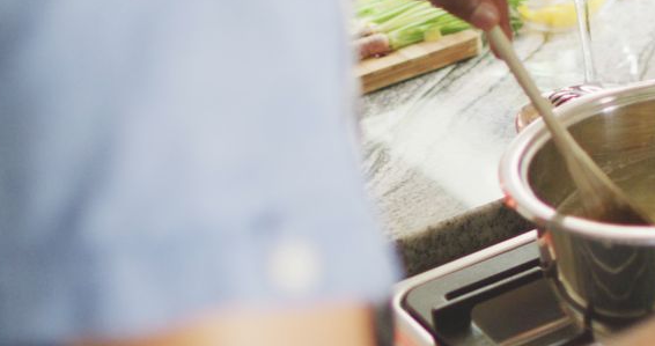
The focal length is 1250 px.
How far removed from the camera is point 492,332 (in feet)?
3.08

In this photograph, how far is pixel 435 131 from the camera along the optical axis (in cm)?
124

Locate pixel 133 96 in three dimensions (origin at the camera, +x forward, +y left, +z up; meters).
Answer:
(0.36, 0.06, 0.02)

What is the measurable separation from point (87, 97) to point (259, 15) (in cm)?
6

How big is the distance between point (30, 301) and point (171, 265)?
0.05 meters

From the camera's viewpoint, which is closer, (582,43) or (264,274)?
(264,274)

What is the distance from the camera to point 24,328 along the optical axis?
39cm

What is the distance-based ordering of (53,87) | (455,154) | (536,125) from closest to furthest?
(53,87) → (536,125) → (455,154)

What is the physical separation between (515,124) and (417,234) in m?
0.21

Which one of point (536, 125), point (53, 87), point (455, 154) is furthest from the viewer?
point (455, 154)

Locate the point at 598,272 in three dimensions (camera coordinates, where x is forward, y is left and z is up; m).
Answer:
(0.76, -0.17, -0.06)

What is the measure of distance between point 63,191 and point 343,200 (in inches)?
3.4

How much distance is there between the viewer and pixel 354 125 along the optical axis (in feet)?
2.06

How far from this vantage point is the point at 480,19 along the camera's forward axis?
0.90m

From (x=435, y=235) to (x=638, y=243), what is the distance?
35 cm

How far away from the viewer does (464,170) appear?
114 cm

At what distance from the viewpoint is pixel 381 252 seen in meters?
0.40

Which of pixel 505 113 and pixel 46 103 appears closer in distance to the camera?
pixel 46 103

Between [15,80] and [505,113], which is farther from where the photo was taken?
[505,113]

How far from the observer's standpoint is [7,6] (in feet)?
1.21

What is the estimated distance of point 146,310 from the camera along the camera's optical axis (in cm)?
38

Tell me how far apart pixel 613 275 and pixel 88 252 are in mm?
451

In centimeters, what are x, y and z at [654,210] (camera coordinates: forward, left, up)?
(88, -23, -3)
